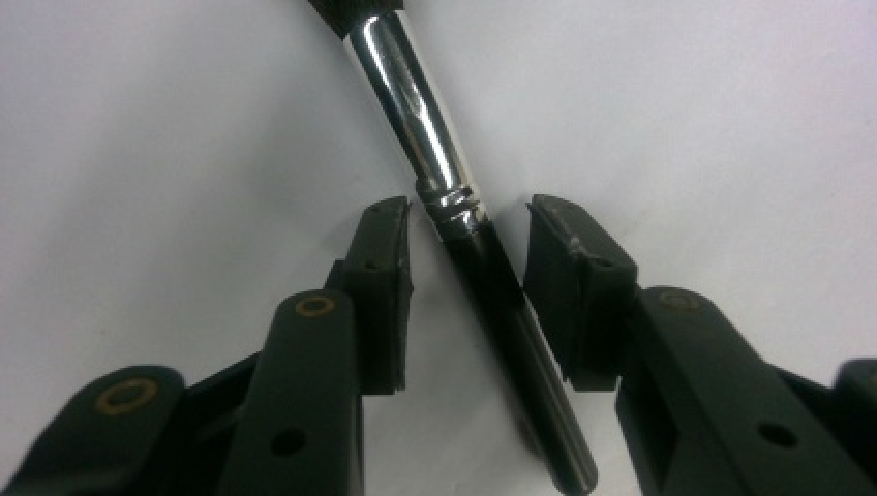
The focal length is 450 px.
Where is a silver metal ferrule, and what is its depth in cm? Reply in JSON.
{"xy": [379, 44], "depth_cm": 7.7}
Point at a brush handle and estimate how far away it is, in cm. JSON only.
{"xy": [482, 265], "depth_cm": 8.9}
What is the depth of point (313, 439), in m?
0.048
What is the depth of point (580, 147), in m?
0.101
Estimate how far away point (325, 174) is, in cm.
10.2
